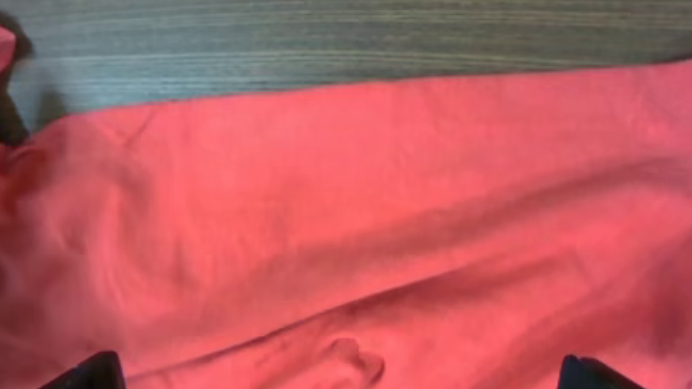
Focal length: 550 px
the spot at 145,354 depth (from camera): 0.294 m
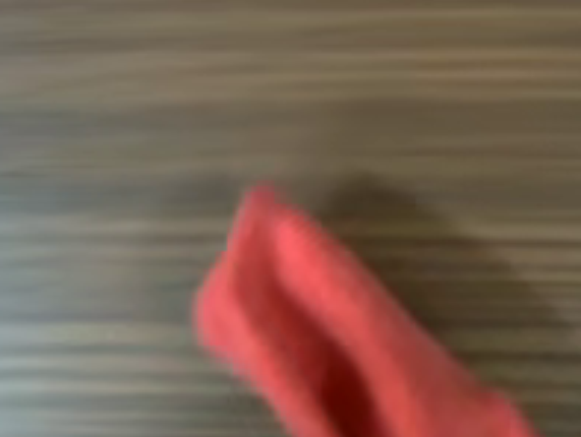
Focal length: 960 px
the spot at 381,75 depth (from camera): 0.115 m
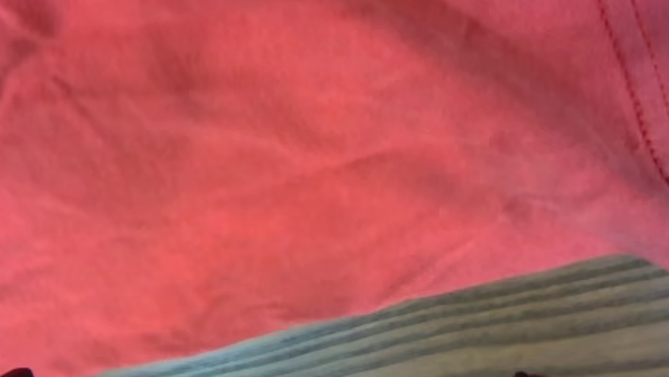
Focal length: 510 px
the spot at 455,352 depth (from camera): 0.181 m
